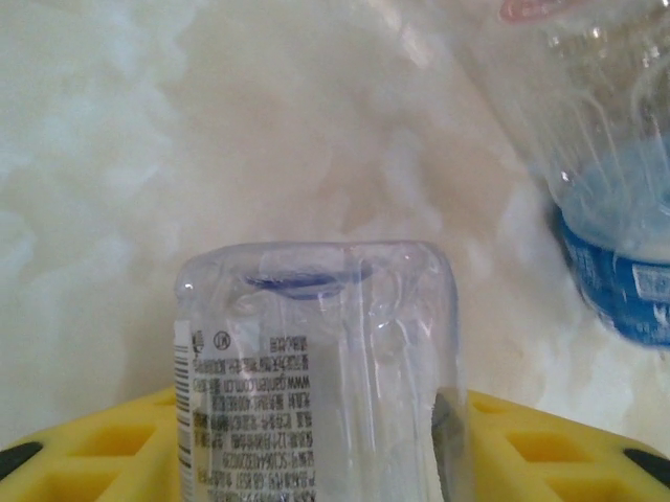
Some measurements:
The distance from the camera to the spot at (x=60, y=162) comes out to 90 millimetres.
The distance from the camera to the spot at (x=35, y=409) comes out to 84 millimetres.
The distance from the camera to the spot at (x=407, y=318) comes out to 70 millimetres.
The distance from the camera to the spot at (x=169, y=123) comes out to 100 millimetres.
The distance from the camera to the spot at (x=454, y=237) comes out to 133 millimetres.
The distance from the camera to the spot at (x=41, y=83) comes out to 90 millimetres.
The camera sees the spot at (x=361, y=252) at a depth of 71 millimetres.
The segment joining the spot at (x=407, y=318) and the spot at (x=454, y=237) has a length of 70 millimetres.
